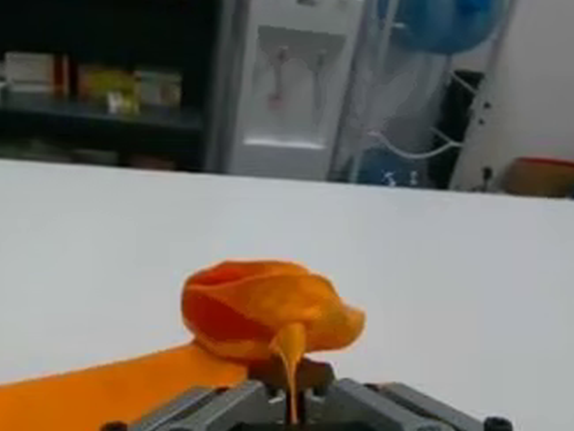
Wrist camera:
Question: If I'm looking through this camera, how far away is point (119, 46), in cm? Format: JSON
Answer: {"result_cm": 180.4}

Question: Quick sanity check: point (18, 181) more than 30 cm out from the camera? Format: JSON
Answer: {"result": true}

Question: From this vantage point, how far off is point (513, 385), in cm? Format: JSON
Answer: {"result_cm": 42.4}

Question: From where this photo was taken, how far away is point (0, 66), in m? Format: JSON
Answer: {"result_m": 1.676}

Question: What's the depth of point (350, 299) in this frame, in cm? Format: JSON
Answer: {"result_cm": 48.0}

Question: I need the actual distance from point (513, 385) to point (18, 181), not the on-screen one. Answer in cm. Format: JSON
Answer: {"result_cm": 46.9}

